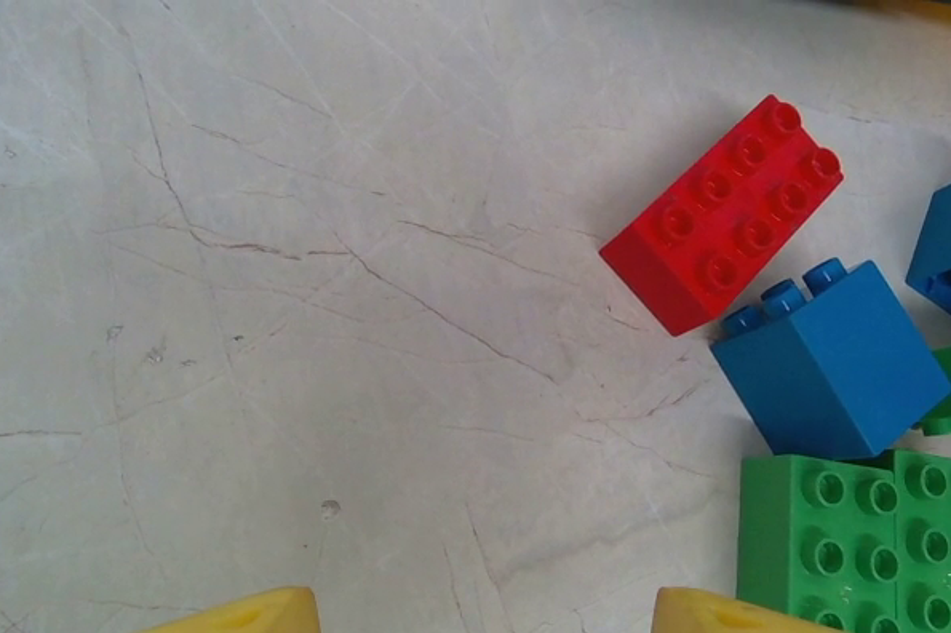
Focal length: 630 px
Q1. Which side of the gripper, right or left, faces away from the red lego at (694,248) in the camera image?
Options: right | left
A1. left

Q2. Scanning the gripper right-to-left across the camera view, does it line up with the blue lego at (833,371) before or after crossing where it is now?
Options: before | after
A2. before

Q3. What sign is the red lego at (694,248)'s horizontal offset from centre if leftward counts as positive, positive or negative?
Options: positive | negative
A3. negative

